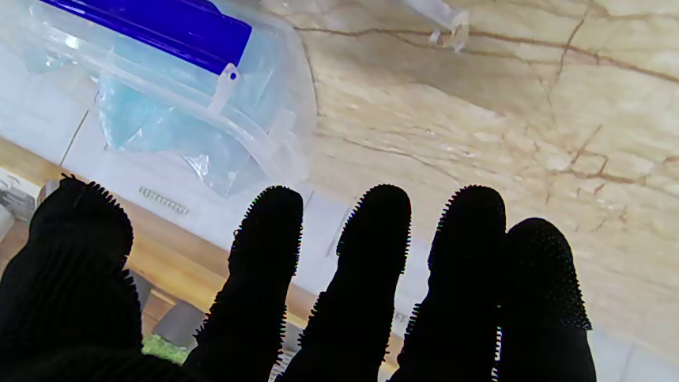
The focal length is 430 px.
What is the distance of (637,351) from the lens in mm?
505

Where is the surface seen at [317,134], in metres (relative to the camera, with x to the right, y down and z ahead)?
(-0.019, -0.047, 0.356)

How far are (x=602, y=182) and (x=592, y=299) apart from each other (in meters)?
0.23

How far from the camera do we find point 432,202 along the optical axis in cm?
37.8

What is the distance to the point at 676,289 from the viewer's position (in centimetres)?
31.1

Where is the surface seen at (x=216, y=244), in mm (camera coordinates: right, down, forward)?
(-159, 69, 544)

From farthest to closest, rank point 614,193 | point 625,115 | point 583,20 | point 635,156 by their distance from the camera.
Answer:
point 614,193 → point 635,156 → point 625,115 → point 583,20

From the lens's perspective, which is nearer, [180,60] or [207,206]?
[180,60]

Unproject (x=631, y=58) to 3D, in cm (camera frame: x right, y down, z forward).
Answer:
(9.8, -4.4, 15.6)

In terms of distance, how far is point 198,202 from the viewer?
22.04 inches

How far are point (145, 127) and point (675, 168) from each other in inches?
10.19

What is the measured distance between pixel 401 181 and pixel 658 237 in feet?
0.56

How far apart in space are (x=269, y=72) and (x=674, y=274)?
0.923ft

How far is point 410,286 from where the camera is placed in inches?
20.86

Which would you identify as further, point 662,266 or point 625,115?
point 662,266

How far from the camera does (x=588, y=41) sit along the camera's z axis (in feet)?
0.51

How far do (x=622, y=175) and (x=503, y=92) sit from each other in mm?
75

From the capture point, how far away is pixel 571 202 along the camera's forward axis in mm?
267

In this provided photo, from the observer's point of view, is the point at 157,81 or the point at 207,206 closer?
the point at 157,81

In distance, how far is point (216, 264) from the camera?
528 millimetres

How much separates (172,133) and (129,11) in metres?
0.07

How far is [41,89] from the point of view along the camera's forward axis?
0.60 m

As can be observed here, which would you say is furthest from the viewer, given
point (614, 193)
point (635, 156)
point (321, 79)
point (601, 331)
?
point (601, 331)
